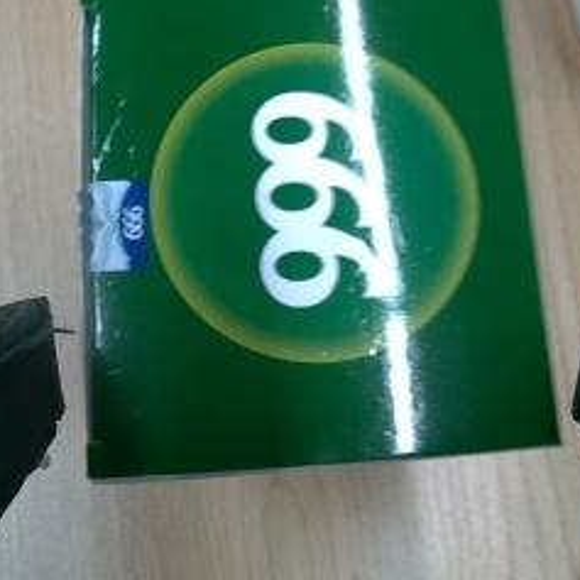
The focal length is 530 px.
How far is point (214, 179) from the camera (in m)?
0.088
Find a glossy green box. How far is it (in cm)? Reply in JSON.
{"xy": [314, 319], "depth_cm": 8.5}
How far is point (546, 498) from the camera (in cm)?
15.5
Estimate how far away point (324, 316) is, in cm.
8.5
